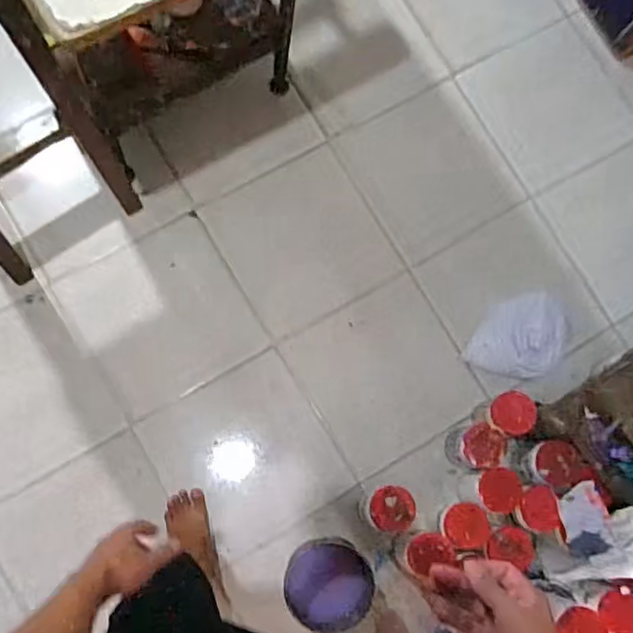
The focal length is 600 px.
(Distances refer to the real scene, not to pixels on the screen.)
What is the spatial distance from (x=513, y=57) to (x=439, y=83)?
0.531 metres

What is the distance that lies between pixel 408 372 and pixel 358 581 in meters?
0.568

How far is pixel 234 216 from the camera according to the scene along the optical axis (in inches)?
64.11

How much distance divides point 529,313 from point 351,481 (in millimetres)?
629

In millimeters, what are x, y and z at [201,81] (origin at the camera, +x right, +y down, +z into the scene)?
(-281, -565, 1553)

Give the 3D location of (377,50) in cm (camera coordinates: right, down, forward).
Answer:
(17.3, -74.1, 181.3)

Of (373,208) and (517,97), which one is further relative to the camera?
(517,97)

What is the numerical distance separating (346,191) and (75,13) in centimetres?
95.9

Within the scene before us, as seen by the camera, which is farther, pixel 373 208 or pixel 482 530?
pixel 373 208

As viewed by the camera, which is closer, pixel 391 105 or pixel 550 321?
pixel 550 321

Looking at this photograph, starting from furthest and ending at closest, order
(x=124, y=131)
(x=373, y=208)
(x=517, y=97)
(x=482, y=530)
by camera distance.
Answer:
(x=517, y=97) → (x=373, y=208) → (x=124, y=131) → (x=482, y=530)

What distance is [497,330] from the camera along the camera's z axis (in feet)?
5.156

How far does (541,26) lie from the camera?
2019 millimetres

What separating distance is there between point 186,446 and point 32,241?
2.144 feet

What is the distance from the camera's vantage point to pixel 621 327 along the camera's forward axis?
68.33 inches

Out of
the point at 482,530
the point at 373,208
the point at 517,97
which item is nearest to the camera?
the point at 482,530

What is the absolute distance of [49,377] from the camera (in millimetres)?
1439

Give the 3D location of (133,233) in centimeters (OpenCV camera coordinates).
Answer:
(-47.6, -20.7, 160.1)

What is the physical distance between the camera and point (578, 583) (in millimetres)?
1405

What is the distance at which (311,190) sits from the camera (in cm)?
167.6

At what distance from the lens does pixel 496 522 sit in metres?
1.359

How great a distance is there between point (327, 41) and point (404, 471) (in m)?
1.216

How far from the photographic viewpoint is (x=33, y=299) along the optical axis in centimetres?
149.0
